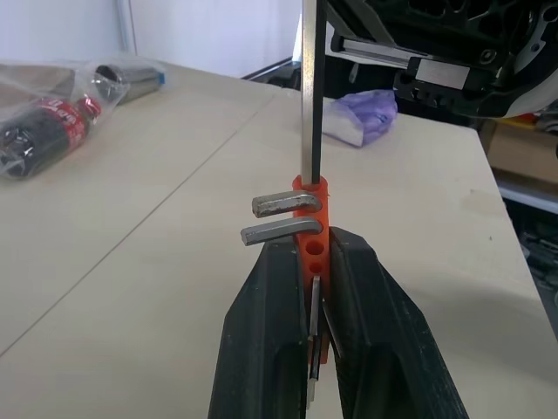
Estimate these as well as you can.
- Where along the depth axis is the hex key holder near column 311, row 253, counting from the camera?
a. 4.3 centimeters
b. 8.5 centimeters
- b
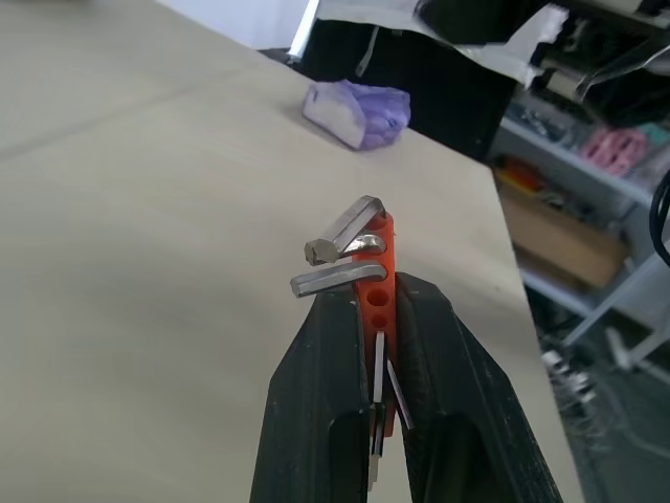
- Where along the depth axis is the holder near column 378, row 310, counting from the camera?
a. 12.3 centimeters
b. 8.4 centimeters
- b
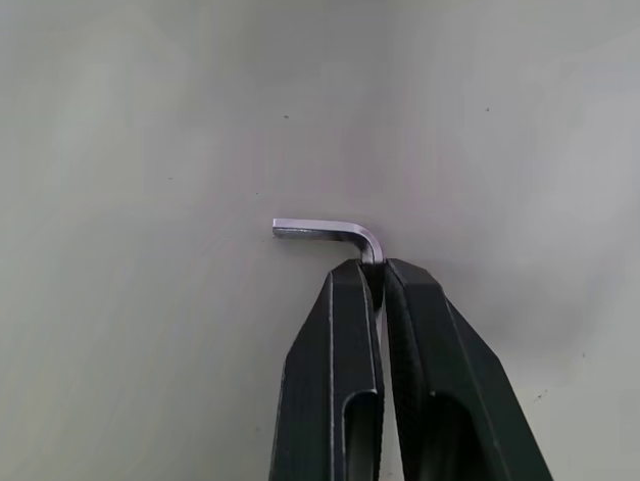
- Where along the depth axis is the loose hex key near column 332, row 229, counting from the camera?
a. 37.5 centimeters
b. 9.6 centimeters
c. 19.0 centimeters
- b
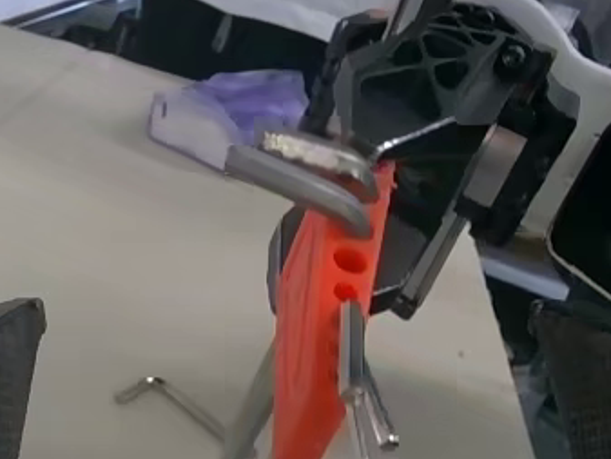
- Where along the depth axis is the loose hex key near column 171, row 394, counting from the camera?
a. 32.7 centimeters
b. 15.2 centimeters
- a
